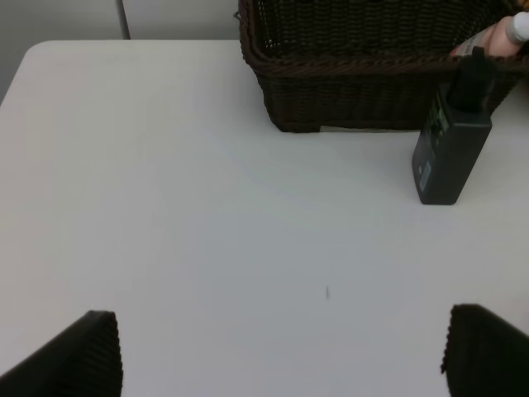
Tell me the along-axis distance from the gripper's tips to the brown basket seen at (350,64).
366 mm.

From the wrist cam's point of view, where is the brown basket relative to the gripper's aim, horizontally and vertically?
Right 72 mm, then up 12 mm.

